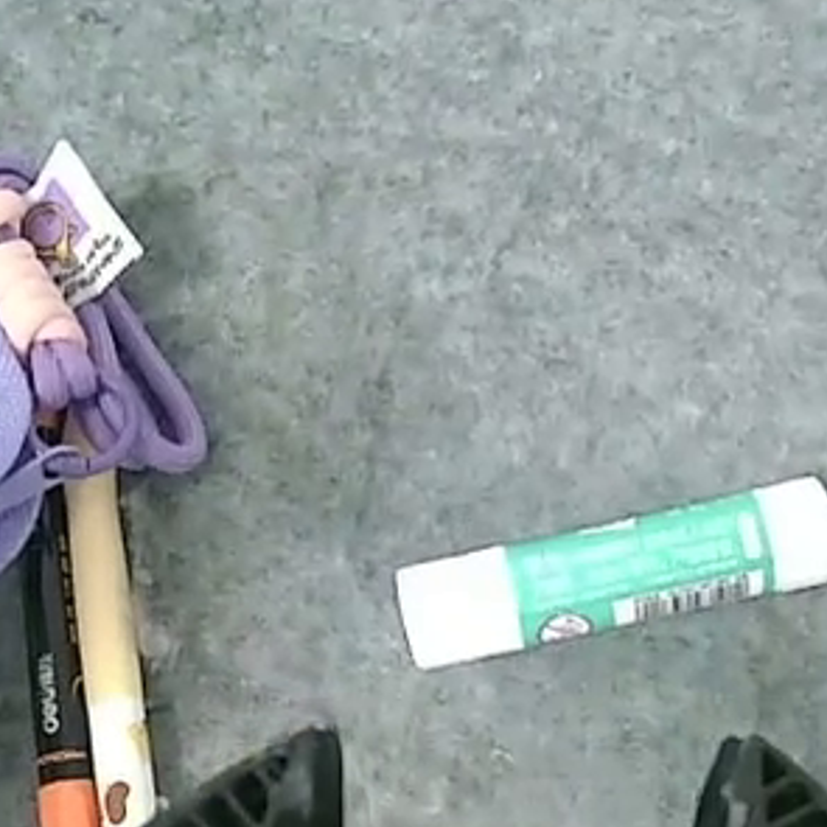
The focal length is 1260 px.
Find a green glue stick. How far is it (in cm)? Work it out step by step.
Location: (620, 573)
Endpoints: (609, 522), (632, 623)
Size in pixels = √((632 - 609)² + (623 - 522)²) = 104 px
Physical size ≈ 2.0 cm
Depth = focal length · physical size / size in pixels = 1260 · 2.0 / 104 = 24.2 cm
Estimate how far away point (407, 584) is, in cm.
24.0
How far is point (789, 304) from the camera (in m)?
0.27
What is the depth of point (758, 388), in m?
0.26
